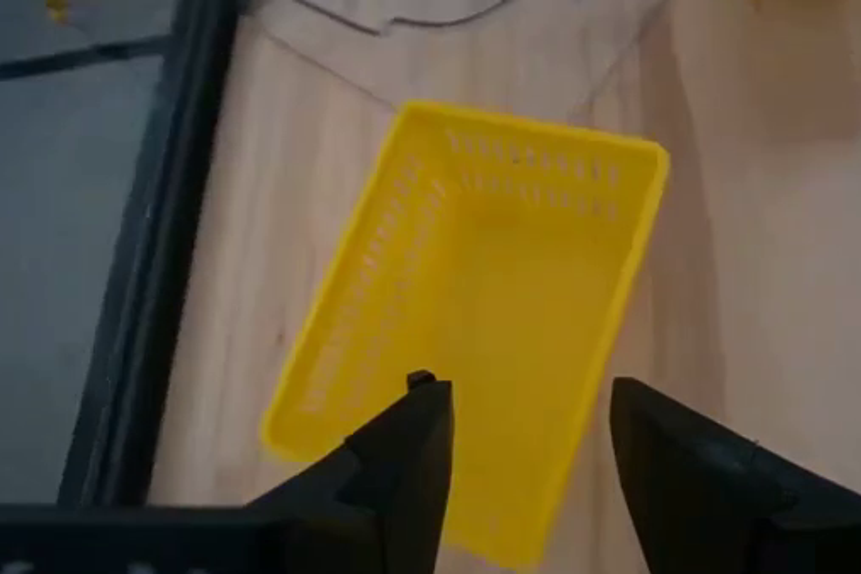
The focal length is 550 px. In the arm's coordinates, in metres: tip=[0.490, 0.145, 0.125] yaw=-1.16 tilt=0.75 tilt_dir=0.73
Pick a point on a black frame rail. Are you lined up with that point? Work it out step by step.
Black frame rail: at (133, 291)
Where the gripper would land if it went straight down: (606, 459)
Offset right in the picture ≈ -0.223 m
Offset up in the picture ≈ 0.083 m
Picture right, in the arm's axes = (cos(yaw), sin(yaw)) = (cos(-1.16), sin(-1.16)) = (0.399, -0.917)
Picture up, in the arm's axes = (-sin(yaw), cos(yaw)) = (0.917, 0.399)
Move = offset right × picture right + offset up × picture up = -0.223 × (0.399, -0.917) + 0.083 × (0.917, 0.399) = (-0.013, 0.238) m
Goal = tip + move = (0.490, 0.145) + (-0.013, 0.238) = (0.477, 0.383) m
Distance to move = √((-0.013)² + 0.238²) = 0.238 m
Lined up (within 0.02 m)? 0.238 ≥ 0.02, so no
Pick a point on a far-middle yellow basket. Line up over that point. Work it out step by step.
Far-middle yellow basket: at (474, 306)
Where the gripper would land if it went straight down: (606, 459)
Offset right in the picture ≈ -0.053 m
Offset up in the picture ≈ 0.068 m
Picture right, in the arm's axes = (cos(yaw), sin(yaw)) = (cos(-1.16), sin(-1.16)) = (0.399, -0.917)
Picture up, in the arm's axes = (-sin(yaw), cos(yaw)) = (0.917, 0.399)
Move = offset right × picture right + offset up × picture up = -0.053 × (0.399, -0.917) + 0.068 × (0.917, 0.399) = (0.041, 0.076) m
Goal = tip + move = (0.490, 0.145) + (0.041, 0.076) = (0.531, 0.221) m
Distance to move = √(0.041² + 0.076²) = 0.086 m
Lined up to begin with (within 0.02 m)? 0.086 ≥ 0.02, so no
